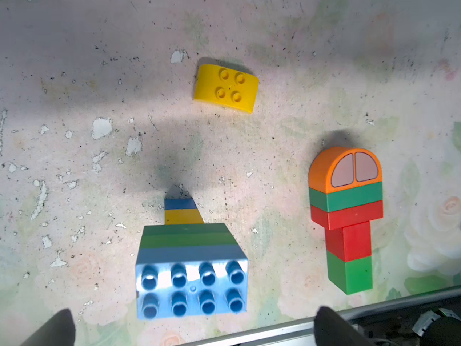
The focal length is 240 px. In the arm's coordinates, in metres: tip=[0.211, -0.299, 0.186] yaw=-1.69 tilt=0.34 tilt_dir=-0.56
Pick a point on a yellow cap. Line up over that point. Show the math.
Yellow cap: pixel (225, 88)
Spot straight below the gripper: (182, 254)
Offset right in the picture: about 0.054 m
Offset up in the picture: about 0.102 m
Picture right, in the arm's axes = (cos(yaw), sin(yaw)) = (cos(-1.69), sin(-1.69)) = (-0.119, -0.993)
Picture up, in the arm's axes = (-sin(yaw), cos(yaw)) = (0.993, -0.119)
Move = offset right * picture right + offset up * picture up = 0.054 * (-0.119, -0.993) + 0.102 * (0.993, -0.119) = (0.095, -0.066) m
Goal = tip + move = (0.211, -0.299) + (0.095, -0.066) = (0.306, -0.365) m
Length of the move = sqrt(0.095^2 + (-0.066)^2) = 0.116 m
Already lined up (within 0.02 m)? 0.116 >= 0.02, so no
